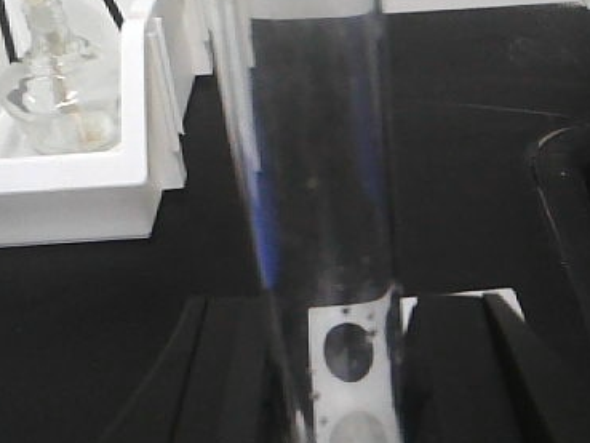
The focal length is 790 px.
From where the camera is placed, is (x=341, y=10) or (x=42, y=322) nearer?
(x=341, y=10)

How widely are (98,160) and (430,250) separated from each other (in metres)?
0.17

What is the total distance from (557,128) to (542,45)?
0.362 ft

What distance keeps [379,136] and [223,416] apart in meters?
0.04

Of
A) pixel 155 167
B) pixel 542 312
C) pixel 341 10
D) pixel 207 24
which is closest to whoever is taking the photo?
pixel 341 10

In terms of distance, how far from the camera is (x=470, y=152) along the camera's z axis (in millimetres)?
468

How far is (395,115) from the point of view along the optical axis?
507 millimetres

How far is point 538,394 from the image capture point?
8.6 centimetres

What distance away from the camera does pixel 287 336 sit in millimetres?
98

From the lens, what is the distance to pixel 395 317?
4.11 inches

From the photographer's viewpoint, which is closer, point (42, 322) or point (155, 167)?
point (42, 322)

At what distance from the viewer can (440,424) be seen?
8.8 cm

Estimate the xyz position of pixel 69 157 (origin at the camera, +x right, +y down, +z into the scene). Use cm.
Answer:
(-10.8, -3.1, 38.5)

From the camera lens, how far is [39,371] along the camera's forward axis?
372 millimetres

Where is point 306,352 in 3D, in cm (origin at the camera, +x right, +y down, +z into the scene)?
(0.1, 1.6, 9.9)

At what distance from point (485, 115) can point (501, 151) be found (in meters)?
0.04

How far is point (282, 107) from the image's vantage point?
0.269 ft

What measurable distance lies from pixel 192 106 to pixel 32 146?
11.2cm

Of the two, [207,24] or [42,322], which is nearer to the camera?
[42,322]

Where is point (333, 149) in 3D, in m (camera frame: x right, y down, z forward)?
(0.004, -0.008, 0.085)

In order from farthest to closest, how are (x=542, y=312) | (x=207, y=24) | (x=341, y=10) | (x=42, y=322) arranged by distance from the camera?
(x=207, y=24) → (x=42, y=322) → (x=542, y=312) → (x=341, y=10)

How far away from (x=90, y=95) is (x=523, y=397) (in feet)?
1.39

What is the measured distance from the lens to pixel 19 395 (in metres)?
0.36
